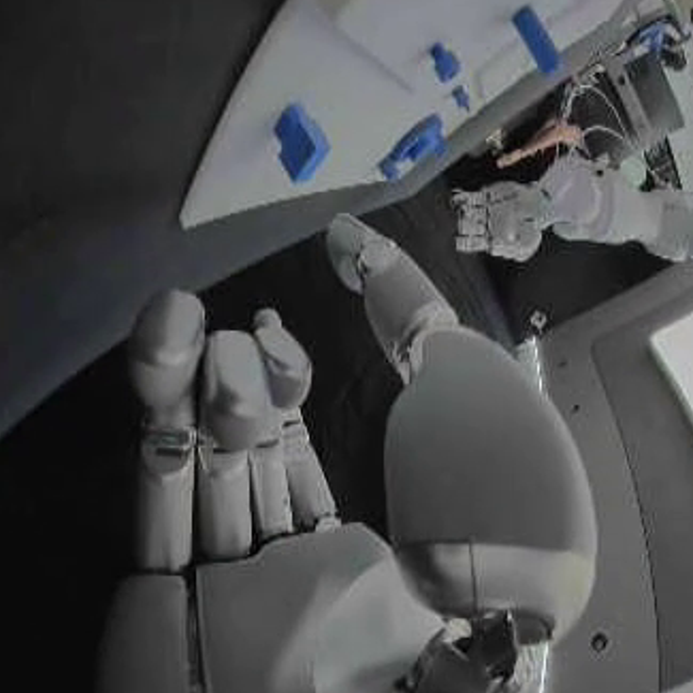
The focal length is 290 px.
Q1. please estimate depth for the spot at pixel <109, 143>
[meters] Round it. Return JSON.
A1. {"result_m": 0.07}

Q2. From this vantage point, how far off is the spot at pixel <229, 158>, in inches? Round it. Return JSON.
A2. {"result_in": 5}

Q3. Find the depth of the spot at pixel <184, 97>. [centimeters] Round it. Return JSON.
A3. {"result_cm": 8}

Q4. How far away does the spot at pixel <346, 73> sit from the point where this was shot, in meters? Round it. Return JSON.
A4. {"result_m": 0.12}

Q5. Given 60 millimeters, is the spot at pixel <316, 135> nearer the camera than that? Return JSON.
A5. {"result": false}

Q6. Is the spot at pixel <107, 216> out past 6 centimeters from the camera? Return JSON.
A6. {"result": true}

